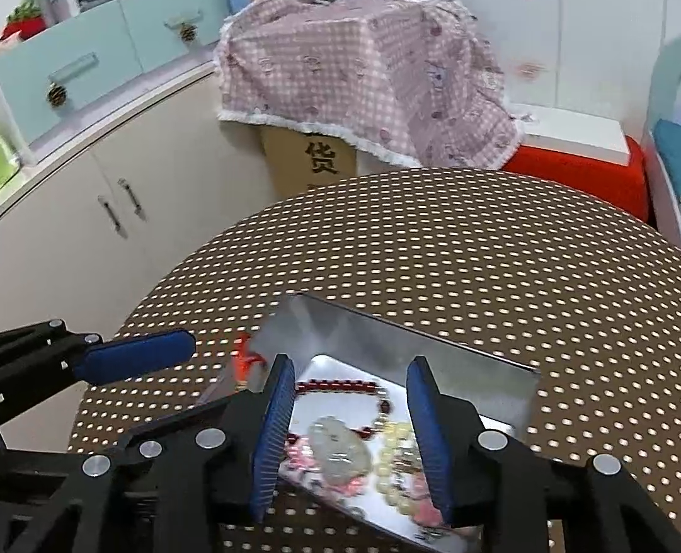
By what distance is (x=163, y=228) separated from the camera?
3.144 feet

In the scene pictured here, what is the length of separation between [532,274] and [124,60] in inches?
40.99

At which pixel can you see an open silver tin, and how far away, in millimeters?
(455, 368), 191 millimeters

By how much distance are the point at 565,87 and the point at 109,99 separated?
1505 millimetres

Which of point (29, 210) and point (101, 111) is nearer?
point (29, 210)

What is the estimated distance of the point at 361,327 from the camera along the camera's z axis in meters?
0.213

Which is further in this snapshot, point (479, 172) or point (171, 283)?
point (479, 172)

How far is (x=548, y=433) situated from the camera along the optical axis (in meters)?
0.195

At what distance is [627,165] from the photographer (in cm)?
95.5

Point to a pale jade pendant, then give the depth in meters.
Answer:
[341,446], 0.205 meters

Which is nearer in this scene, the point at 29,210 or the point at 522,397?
the point at 522,397

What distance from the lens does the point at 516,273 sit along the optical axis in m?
0.291

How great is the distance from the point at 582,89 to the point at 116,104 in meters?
1.536

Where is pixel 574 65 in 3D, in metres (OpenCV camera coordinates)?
(0.848, -0.768, 1.075)

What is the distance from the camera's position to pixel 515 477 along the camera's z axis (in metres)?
0.062

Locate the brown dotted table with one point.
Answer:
[476, 250]

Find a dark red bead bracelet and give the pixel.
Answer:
(350, 386)

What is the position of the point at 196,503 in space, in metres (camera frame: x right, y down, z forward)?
(-0.025, 0.039, 0.055)

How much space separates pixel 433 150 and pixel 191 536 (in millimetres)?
1231

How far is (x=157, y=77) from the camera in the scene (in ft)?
2.946

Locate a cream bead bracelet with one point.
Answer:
(394, 446)

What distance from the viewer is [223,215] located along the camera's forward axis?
1.135 meters
